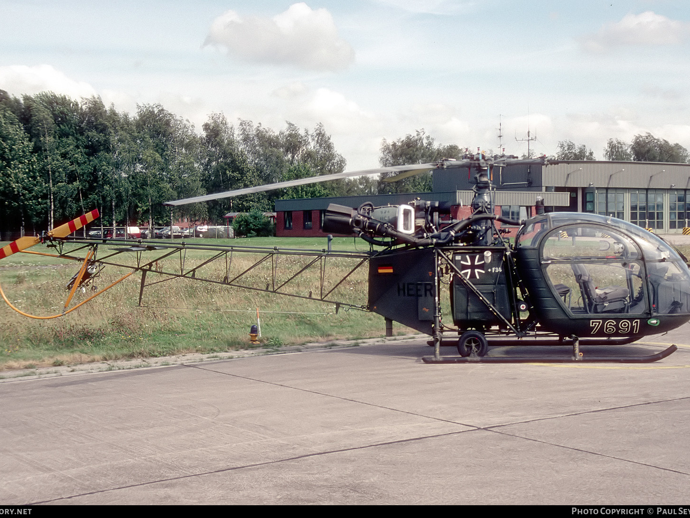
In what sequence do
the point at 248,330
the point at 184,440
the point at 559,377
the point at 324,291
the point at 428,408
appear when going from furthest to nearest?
the point at 324,291
the point at 248,330
the point at 559,377
the point at 428,408
the point at 184,440

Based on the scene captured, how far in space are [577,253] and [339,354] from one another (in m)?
4.93

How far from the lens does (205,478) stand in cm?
586

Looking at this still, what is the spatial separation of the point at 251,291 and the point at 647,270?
40.3 feet

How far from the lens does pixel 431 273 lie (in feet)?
39.8

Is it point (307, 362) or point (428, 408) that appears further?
point (307, 362)

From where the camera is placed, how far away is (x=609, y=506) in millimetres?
5023

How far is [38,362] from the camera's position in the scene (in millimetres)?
12531

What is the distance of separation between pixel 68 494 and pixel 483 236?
8591 mm

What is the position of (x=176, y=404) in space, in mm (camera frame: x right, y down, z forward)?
(-2294, 1982, 8902)

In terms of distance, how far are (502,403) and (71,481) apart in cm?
537

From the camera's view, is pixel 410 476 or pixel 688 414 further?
pixel 688 414

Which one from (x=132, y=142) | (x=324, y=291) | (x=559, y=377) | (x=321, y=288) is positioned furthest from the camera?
(x=132, y=142)

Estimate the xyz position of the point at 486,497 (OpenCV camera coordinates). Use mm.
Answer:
(1132, 1904, 5225)

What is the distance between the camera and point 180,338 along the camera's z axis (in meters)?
14.8

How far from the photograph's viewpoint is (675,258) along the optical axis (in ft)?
37.5

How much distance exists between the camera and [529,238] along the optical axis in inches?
461

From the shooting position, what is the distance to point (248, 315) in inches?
681

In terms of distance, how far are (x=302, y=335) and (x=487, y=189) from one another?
6.14m

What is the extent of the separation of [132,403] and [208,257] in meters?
24.2

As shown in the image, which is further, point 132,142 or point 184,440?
point 132,142

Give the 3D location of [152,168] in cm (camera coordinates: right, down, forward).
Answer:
(-2012, -941, 6827)

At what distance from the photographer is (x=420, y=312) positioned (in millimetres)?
12242
